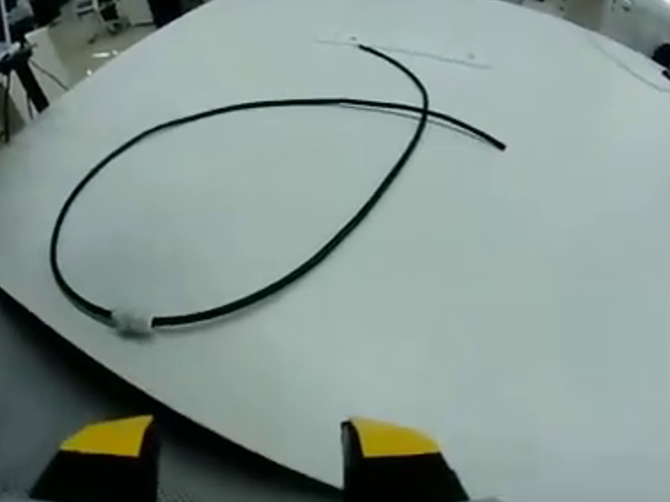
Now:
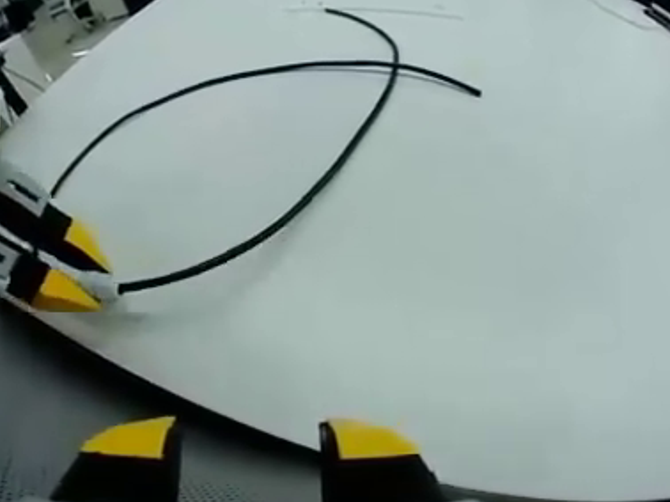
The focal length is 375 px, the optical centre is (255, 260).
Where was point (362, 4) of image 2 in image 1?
[393, 43]
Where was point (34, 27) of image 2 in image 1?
[59, 23]
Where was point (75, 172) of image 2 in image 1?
[96, 179]
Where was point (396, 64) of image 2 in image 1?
[425, 110]
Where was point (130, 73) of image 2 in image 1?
[158, 85]
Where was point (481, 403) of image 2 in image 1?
[483, 447]
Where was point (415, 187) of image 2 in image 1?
[437, 234]
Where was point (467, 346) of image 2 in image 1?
[474, 392]
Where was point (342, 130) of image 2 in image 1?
[370, 170]
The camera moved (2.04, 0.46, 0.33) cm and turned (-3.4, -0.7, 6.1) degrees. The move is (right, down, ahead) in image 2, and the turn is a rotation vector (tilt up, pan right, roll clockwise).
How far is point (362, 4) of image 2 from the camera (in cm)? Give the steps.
Match in image 1: (393, 43)
Lens distortion: too large to triangulate
Depth ≈ 47.4 cm
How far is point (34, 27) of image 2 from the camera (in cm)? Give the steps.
Match in image 1: (59, 23)
Lens distortion: too large to triangulate
Depth ≈ 383.6 cm
